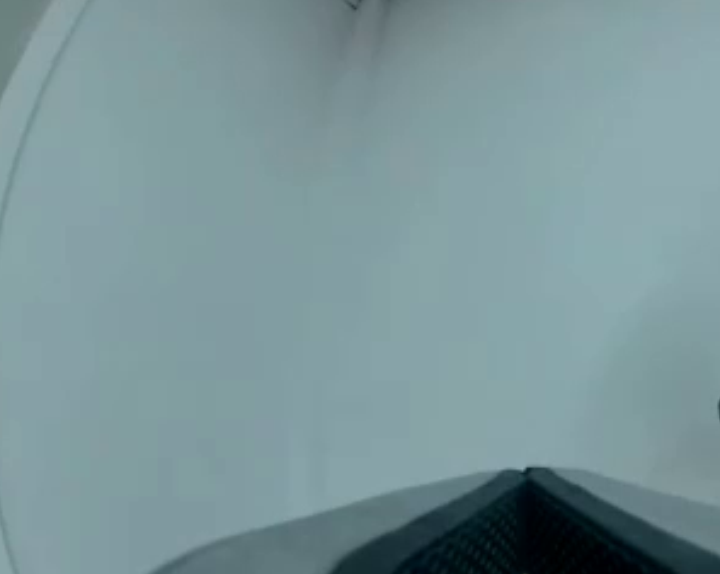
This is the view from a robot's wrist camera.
Q1. depth from camera for the surface at column 670, row 27
I need it in meters.
A1. That's 0.62 metres.

Q2. What's the depth to the surface at column 226, row 180? I need it in meters.
A2. Around 1.27 metres.

Q3. Find the depth of the surface at column 328, row 495. I need it in meters.
A3. I'd estimate 1.25 metres.

Q4. I need to know which of the surface at column 376, row 180 and the surface at column 563, row 301 is farther from the camera.
A4. It would be the surface at column 376, row 180.

Q5. Tell me the distance between the surface at column 670, row 27 and the surface at column 328, row 495. I need it in meters.
A5. Around 1.83 metres, point to point.

Q6. What distance is there between the surface at column 299, row 395 and the surface at column 563, row 301? I need it in meters.
A6. Best guess: 0.97 metres.

Q7. So how far is the surface at column 265, row 248 from the surface at column 226, row 180? I need it in meters.
A7. About 0.26 metres apart.

Q8. How far does the surface at column 265, row 248 lie from the point of view of this shot? I need it in meters.
A8. Depth: 1.35 metres.

